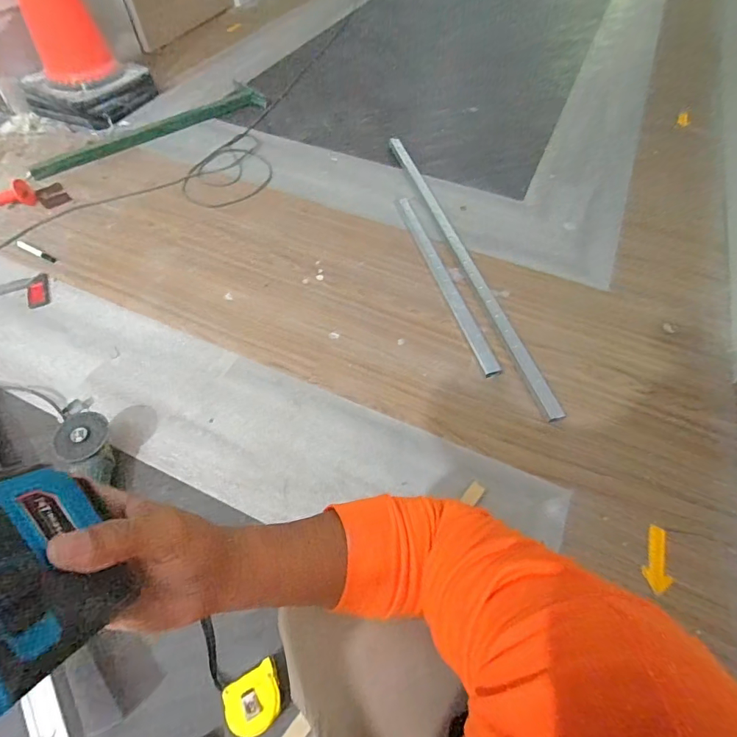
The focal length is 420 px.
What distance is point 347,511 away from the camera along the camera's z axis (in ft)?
1.228

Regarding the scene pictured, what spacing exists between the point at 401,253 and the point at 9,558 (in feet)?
3.612

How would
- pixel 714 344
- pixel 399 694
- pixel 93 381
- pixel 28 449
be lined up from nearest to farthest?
1. pixel 399 694
2. pixel 28 449
3. pixel 93 381
4. pixel 714 344

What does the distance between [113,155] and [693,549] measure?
1966 millimetres

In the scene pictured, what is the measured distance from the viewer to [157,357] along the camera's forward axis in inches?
39.04

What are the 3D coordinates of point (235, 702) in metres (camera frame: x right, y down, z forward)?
(-0.192, 0.482, 0.605)

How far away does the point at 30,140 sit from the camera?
4.882 ft

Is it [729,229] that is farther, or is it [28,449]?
[729,229]

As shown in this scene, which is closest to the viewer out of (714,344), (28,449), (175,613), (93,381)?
(175,613)

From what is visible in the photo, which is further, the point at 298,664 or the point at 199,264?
the point at 199,264

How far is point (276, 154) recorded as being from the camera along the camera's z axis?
4.678ft

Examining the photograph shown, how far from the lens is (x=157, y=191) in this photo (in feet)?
4.397

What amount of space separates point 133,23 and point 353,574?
2385 mm

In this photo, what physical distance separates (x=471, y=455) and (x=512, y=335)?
0.321 m

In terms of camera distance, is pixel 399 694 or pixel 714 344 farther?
pixel 714 344

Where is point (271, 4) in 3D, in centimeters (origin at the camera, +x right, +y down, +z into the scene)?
(-51.3, -193.2, 222.1)

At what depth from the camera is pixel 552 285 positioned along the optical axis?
3.656 ft

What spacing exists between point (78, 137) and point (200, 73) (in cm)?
56.9

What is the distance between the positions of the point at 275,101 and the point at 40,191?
909 millimetres

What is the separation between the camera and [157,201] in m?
1.305

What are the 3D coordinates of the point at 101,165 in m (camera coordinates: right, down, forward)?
(-0.895, -0.683, 1.406)

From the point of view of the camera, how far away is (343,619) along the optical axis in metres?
0.379

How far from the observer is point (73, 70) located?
4.909ft
